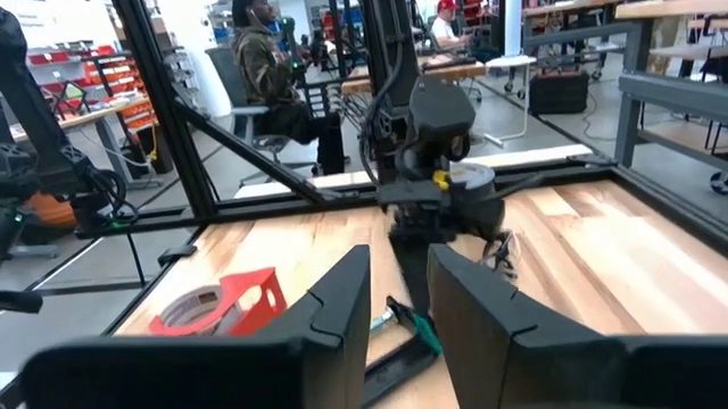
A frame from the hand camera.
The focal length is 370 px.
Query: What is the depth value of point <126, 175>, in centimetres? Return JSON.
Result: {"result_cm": 345.6}
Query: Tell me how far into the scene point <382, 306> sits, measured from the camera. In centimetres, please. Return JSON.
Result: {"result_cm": 42.0}
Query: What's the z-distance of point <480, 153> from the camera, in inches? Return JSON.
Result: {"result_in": 114.9}
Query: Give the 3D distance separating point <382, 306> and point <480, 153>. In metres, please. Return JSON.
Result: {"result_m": 2.707}
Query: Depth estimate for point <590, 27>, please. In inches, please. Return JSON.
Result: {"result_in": 158.0}
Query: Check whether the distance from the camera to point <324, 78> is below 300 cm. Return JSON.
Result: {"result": true}
